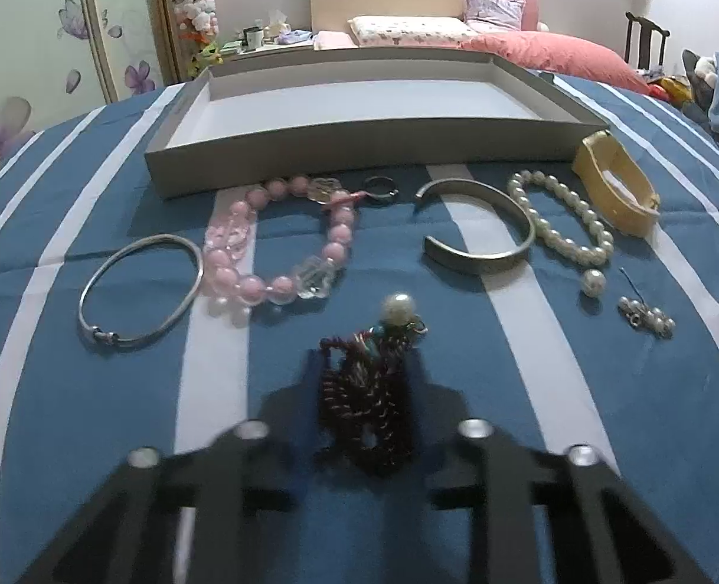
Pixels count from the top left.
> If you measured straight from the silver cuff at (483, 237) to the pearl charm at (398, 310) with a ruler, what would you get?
2.7 inches
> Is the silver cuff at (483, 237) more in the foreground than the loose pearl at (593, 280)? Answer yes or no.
No
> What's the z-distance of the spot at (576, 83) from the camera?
15.7 inches
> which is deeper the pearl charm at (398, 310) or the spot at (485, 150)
The spot at (485, 150)
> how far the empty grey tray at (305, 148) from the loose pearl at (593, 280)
6.6 inches
